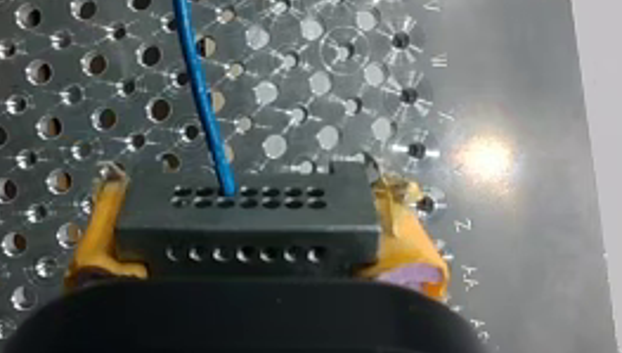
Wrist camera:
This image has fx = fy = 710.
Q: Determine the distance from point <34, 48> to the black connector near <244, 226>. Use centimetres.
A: The distance is about 18 cm.
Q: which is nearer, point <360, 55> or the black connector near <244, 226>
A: The black connector near <244, 226> is the nearer one.
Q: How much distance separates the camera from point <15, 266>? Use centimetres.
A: It's about 26 cm away.
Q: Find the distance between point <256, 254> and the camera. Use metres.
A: Depth: 0.11 m.
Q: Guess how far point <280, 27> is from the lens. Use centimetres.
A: Looks like 27 cm.
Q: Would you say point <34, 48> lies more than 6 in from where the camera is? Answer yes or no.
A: Yes
